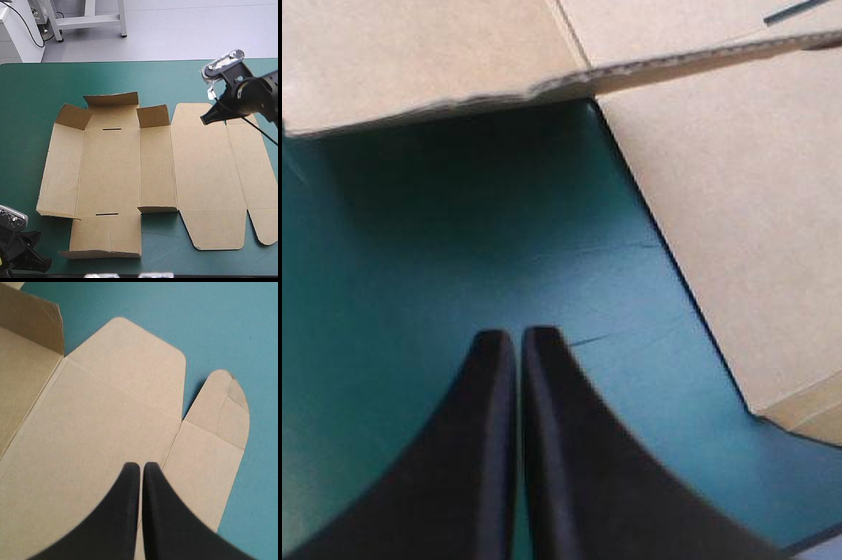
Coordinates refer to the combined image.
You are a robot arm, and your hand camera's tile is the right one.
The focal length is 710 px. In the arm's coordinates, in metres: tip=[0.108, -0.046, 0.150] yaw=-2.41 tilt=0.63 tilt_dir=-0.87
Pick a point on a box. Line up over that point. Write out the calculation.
Box: at (806, 172)
Where the gripper would land: (514, 384)
Offset right in the image ≈ 0.088 m
Offset up in the image ≈ 0.058 m
Image right, in the arm's axes = (cos(yaw), sin(yaw)) = (cos(-2.41), sin(-2.41)) = (-0.744, -0.668)
Image up, in the arm's axes = (-sin(yaw), cos(yaw)) = (0.668, -0.744)
Move = offset right × image right + offset up × image up = 0.088 × (-0.744, -0.668) + 0.058 × (0.668, -0.744) = (-0.027, -0.102) m
Goal = tip + move = (0.108, -0.046) + (-0.027, -0.102) = (0.081, -0.148) m
Distance to move = √((-0.027)² + (-0.102)²) = 0.106 m
Lined up before the move (within 0.02 m)? 0.106 ≥ 0.02, so no
